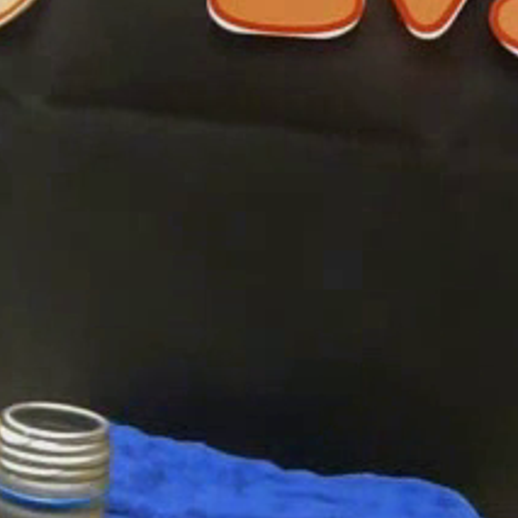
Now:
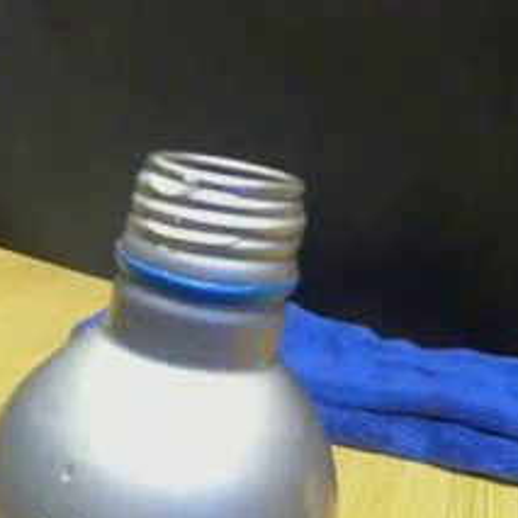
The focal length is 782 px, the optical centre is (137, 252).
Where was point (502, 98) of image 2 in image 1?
[378, 243]
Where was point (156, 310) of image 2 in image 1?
[11, 514]
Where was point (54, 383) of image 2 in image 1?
out of view
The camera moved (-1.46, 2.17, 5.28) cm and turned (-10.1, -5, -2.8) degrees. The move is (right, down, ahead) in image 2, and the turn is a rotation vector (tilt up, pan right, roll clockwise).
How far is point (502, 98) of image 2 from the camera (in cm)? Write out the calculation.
Match in image 1: (378, 243)
Lens distortion: too large to triangulate
Estimated depth ≈ 44.4 cm
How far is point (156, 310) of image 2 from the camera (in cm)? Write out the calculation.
Match in image 1: (11, 514)
Lens distortion: too large to triangulate
Estimated depth ≈ 10.0 cm
